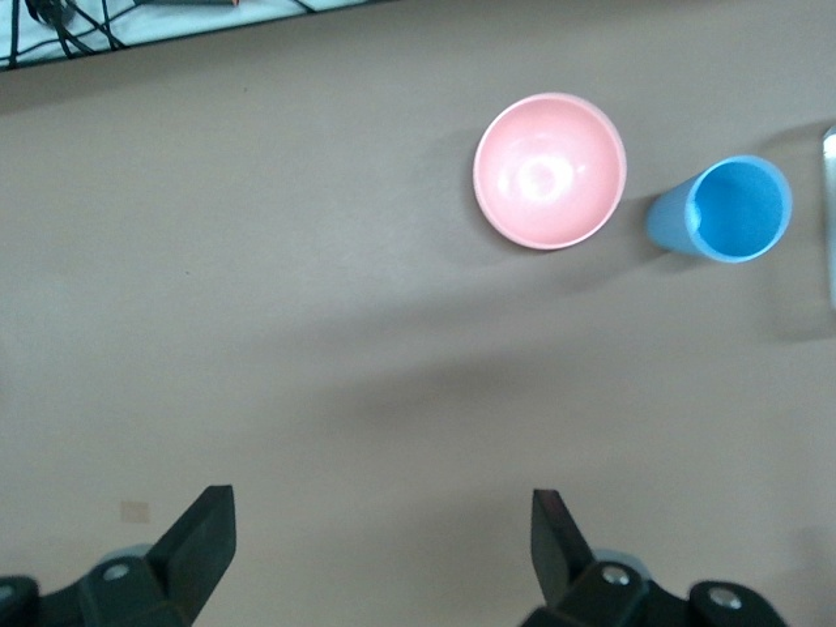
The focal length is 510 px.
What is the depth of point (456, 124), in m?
0.497
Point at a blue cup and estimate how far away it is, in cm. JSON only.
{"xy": [729, 212], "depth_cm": 46.1}
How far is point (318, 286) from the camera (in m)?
0.512
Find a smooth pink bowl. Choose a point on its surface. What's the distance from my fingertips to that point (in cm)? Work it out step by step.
Where the fingertips would meet: pixel (388, 499), depth ≈ 16.4 cm
Smooth pink bowl: pixel (550, 166), depth ≈ 48.6 cm
Ahead = object depth − fingertip depth = 48.6 − 16.4 = 32.2 cm
Right of the fingertips ≈ 13.5 cm
Down from the fingertips ≈ -20.4 cm
Straight-line distance = √(ahead² + right² + down²) = √(32.2² + 13.5² + (-20.4)²) = 40.4 cm
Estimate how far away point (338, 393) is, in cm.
52.4
